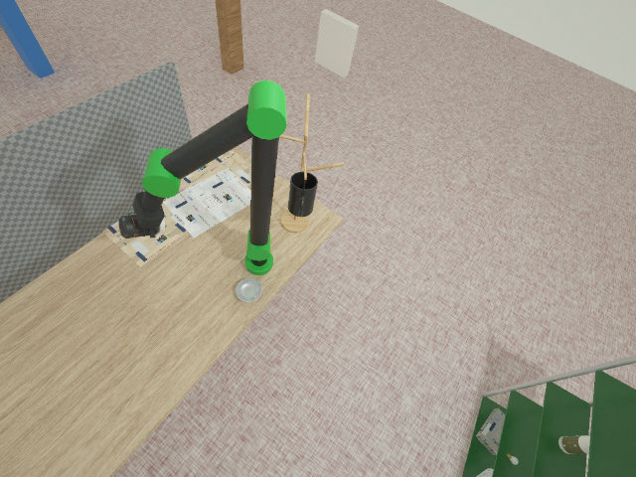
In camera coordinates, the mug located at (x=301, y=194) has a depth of 892 mm.
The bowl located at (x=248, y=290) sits 1128 mm from the camera.
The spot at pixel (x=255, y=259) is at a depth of 1082 mm.
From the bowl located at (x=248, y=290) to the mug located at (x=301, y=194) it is 423 mm.
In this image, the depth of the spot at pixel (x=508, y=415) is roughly 1442 mm.
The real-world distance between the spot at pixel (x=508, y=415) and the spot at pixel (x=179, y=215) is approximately 1604 mm.
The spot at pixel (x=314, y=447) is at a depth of 1484 mm.
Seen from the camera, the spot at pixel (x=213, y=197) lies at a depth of 1314 mm.
